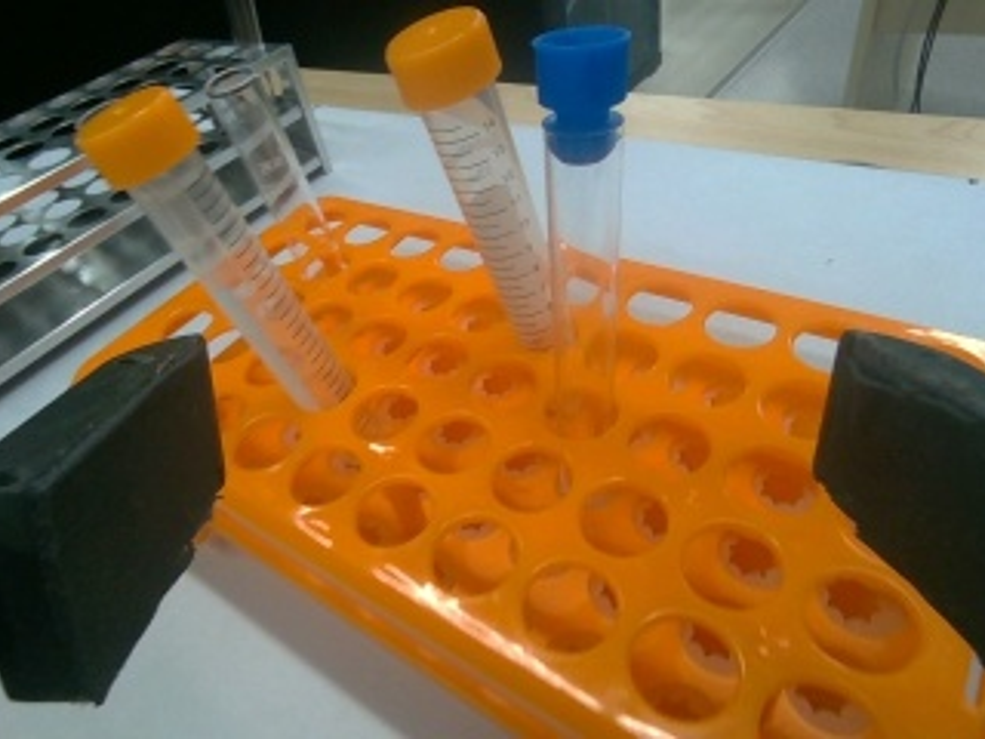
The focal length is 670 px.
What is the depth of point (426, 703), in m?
0.167
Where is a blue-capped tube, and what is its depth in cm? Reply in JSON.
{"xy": [583, 198], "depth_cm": 12.7}
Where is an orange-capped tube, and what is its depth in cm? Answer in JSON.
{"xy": [223, 238], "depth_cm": 14.5}
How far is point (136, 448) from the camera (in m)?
0.077
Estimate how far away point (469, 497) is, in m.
0.150
